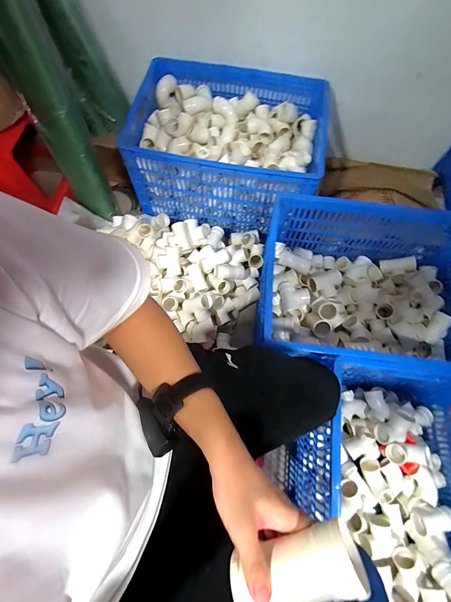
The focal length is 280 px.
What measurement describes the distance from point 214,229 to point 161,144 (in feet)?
1.159

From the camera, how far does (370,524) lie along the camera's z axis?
81.8 cm

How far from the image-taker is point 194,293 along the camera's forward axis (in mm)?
1081

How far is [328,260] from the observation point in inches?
42.28

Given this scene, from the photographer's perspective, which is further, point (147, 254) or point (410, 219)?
point (147, 254)

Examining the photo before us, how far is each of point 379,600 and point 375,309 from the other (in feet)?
2.848

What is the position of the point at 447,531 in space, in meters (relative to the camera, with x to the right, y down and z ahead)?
(0.605, 0.626, 0.773)

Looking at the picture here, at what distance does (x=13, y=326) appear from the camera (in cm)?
16.5

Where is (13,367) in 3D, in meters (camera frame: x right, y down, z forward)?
(-0.127, 0.040, 0.170)

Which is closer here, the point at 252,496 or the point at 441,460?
the point at 252,496

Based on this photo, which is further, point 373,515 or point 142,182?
point 142,182

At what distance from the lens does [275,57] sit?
117.4 cm

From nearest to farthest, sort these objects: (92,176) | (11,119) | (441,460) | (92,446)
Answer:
(92,446) → (11,119) → (441,460) → (92,176)

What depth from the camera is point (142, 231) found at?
1.094 m

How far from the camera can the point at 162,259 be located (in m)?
1.054

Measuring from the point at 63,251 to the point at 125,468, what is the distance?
233 mm

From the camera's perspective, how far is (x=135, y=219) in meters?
1.093

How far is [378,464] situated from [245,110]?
1282 millimetres

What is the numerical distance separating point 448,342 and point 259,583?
0.947m

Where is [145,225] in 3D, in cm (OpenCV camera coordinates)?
(-30.5, -28.8, 108.7)

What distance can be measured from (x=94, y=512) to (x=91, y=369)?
13.0cm

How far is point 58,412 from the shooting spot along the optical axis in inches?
7.95

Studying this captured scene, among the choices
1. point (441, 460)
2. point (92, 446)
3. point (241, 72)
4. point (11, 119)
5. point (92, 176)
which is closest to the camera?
point (92, 446)
